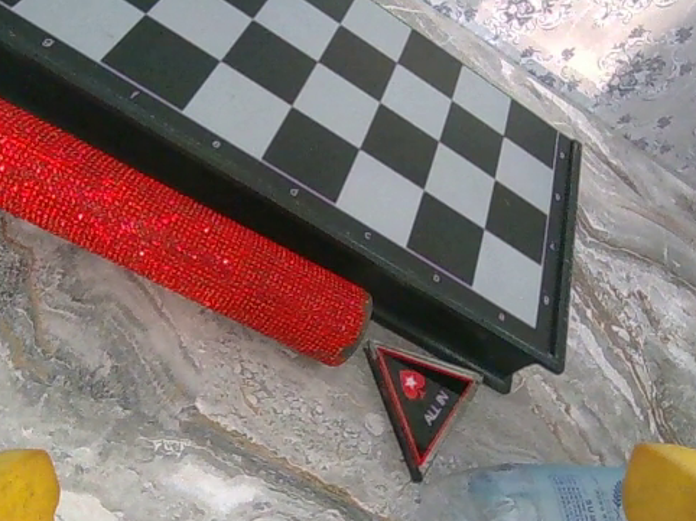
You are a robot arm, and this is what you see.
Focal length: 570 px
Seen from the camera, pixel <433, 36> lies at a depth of 44.2 cm.
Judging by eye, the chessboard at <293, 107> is 27.8 cm from the camera.
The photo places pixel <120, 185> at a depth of 21.6 cm.
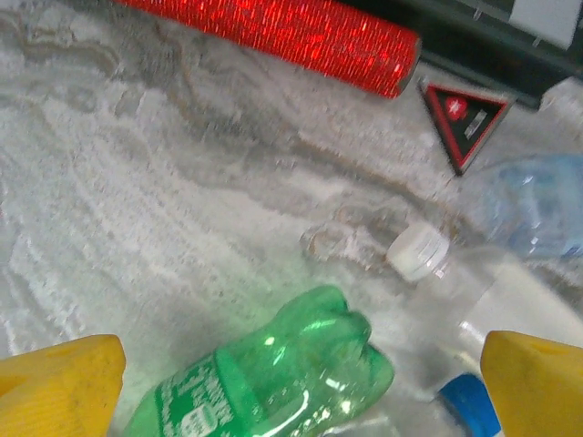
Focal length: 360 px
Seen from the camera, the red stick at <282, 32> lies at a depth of 19.5 cm.
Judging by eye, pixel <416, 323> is 21.8 cm from the camera.
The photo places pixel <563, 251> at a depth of 18.3 cm.
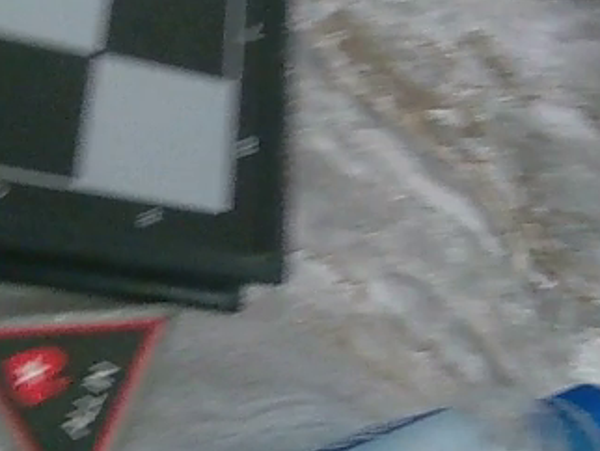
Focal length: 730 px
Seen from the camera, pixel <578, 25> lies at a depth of 34.9 cm.
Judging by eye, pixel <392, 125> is 28.6 cm from the camera.
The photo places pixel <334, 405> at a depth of 24.0 cm.
